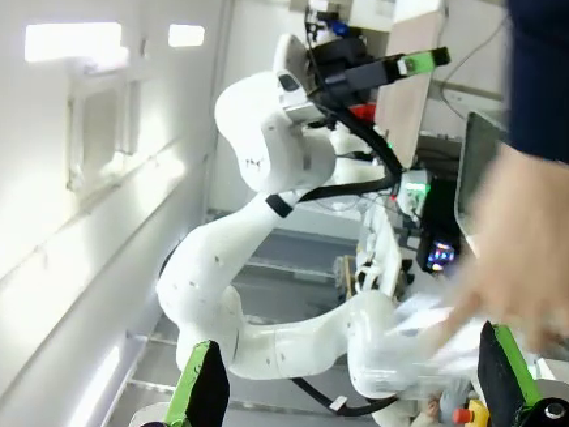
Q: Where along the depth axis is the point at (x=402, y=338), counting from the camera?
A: 84.4 centimeters
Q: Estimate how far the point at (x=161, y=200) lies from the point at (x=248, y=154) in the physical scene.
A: 390.8 centimeters
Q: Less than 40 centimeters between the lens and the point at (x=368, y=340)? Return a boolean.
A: false
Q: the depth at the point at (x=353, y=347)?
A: 86.3 centimeters
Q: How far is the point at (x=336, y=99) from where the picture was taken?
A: 58.2 centimeters
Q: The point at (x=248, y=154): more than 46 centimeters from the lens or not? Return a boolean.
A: true
